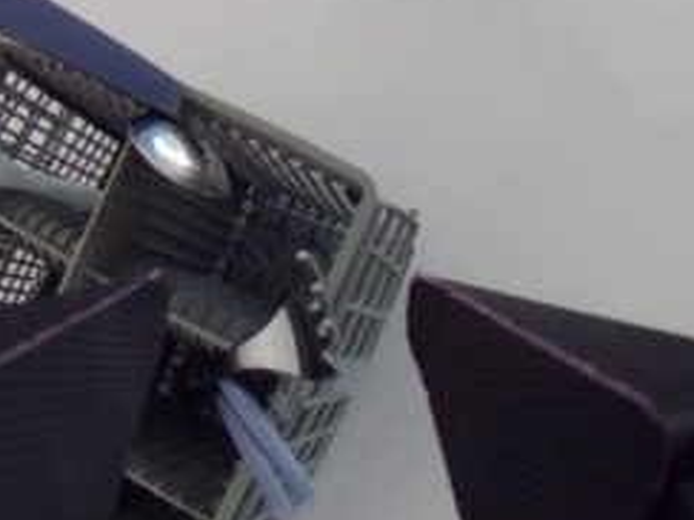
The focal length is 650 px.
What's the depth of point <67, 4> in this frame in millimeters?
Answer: 330 mm
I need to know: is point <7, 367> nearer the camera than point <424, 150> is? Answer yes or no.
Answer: yes
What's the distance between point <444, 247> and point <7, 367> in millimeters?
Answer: 238 mm
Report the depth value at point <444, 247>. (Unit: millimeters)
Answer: 285 mm
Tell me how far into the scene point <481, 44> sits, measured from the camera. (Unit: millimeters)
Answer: 292 mm
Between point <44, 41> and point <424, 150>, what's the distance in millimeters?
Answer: 198 mm
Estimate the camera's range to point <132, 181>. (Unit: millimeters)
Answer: 190 mm
